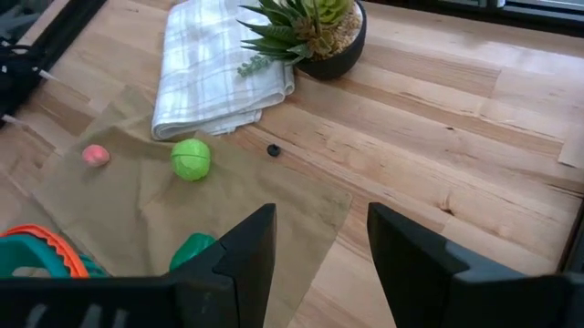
Does the light green ball at (192, 151) appear somewhere other than right of the photo's centre? Answer: yes
Dragging the light green ball at (192, 151) to the left in the image: toward the centre or away from the centre? Answer: away from the centre
